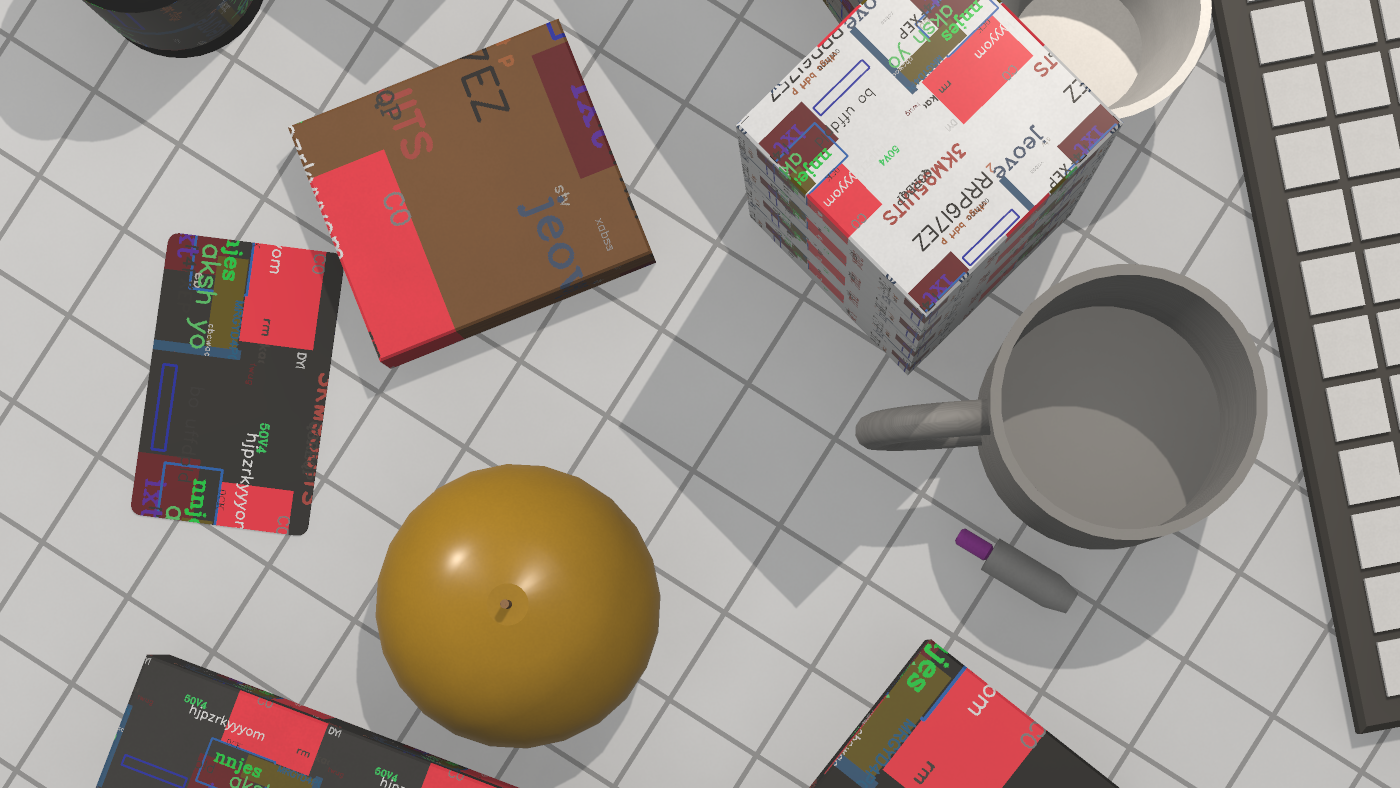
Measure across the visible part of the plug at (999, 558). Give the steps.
True size ≈ 3.9 cm
Endpoints: (958, 534), (1072, 603)
Size in pixels = √((1072 − 958)² + (603 − 534)²) = 133 px
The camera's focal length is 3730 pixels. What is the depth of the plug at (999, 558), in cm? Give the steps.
Depth = focal length × true size ÷ size in pixels = 3730 × 3.9 ÷ 133 = 109.4 cm
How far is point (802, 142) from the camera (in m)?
0.925
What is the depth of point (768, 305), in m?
1.120
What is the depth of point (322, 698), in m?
1.116
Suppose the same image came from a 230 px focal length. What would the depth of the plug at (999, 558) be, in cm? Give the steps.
Depth = focal length × true size ÷ size in pixels = 230 × 3.9 ÷ 133 = 6.7 cm
